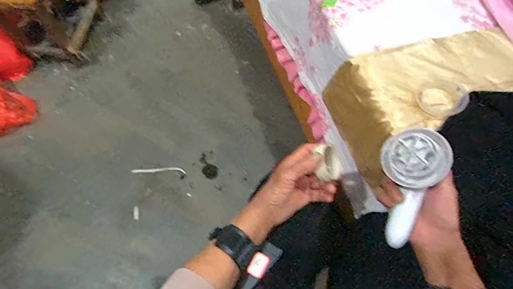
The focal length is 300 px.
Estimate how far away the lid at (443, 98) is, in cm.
54.3
